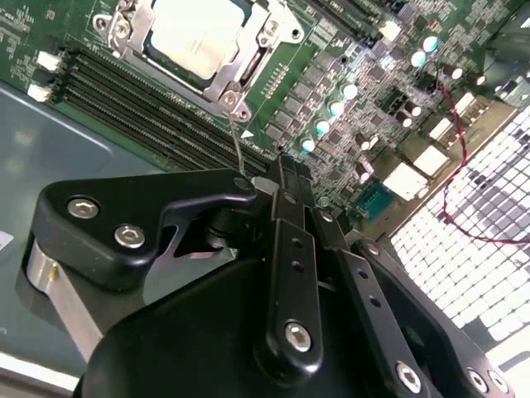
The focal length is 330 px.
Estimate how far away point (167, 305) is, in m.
0.065
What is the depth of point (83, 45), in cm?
18.7
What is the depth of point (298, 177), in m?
0.145
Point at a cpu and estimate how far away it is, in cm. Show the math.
Pixel: (197, 31)
Edge pixels: (151, 40), (236, 40)
Apparent size = 236 - 151 = 85 px
Physical size ~ 4.7 cm
Distance from the camera = focal length * physical size / apparent size = 330 * 4.7 / 85 = 18.2 cm
